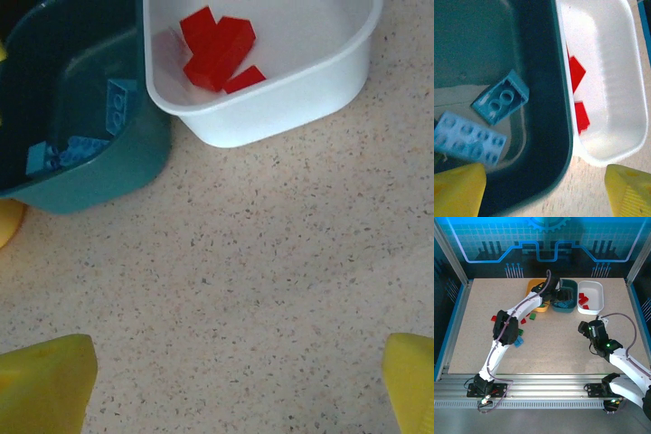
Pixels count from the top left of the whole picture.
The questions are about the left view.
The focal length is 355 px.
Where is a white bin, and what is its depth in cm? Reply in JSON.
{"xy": [259, 99], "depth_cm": 22.3}
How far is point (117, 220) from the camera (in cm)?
30.0
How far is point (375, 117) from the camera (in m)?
0.250
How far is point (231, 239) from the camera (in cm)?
25.4
